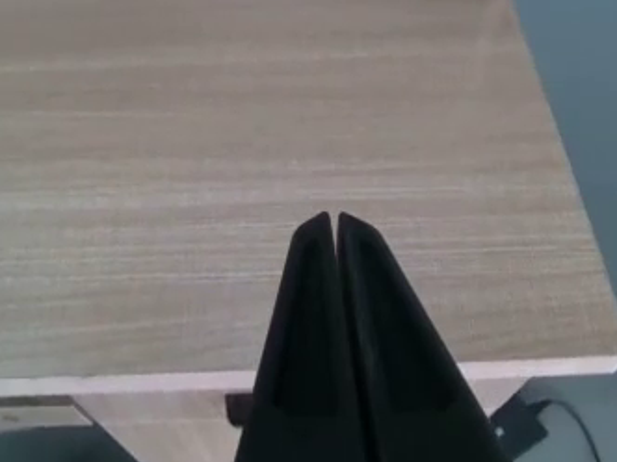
Question: Give the depth of the point at (162, 201) relative to the camera.
Answer: about 41.4 centimetres

Question: Given 100 centimetres, is the point at (52, 234) nearer the camera than that?
Answer: yes

Question: What is the distance between the camera and the point at (355, 119)?
Answer: about 46.3 centimetres

Question: Which one is farther, camera-wise: the point at (441, 268) or the point at (584, 158)?
Answer: the point at (584, 158)

Question: what is distance of the point at (424, 88) to the camera
Answer: about 48.5 centimetres

Question: Depth estimate for the point at (6, 318), please.
Answer: about 36.1 centimetres

